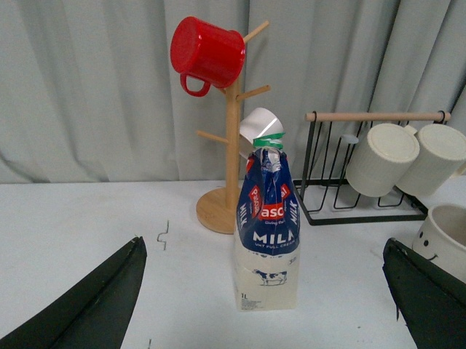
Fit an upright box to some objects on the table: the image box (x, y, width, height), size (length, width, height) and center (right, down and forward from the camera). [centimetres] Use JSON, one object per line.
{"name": "blue and white milk carton", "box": [234, 147, 66, 163], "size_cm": [8.8, 5.4, 20.6], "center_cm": [2.7, 7.5, 31.9]}

